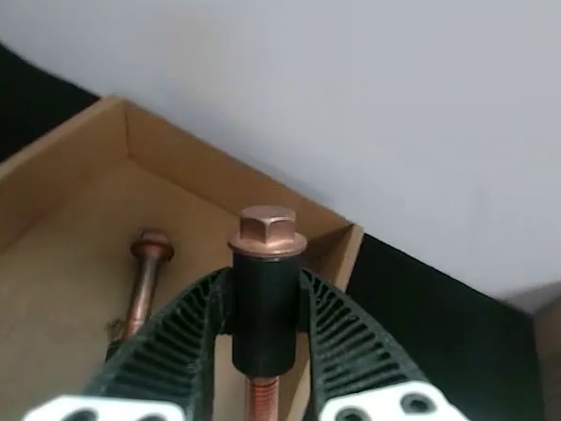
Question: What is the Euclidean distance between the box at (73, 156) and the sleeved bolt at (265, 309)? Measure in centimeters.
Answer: around 15.5 centimeters

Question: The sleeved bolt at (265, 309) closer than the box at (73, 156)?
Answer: yes

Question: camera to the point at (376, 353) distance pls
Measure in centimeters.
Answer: around 9.1 centimeters

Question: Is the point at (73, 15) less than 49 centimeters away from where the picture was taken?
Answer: yes

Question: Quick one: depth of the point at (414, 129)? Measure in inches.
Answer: around 8.8 inches

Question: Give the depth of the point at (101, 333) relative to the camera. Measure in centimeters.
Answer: around 19.2 centimeters

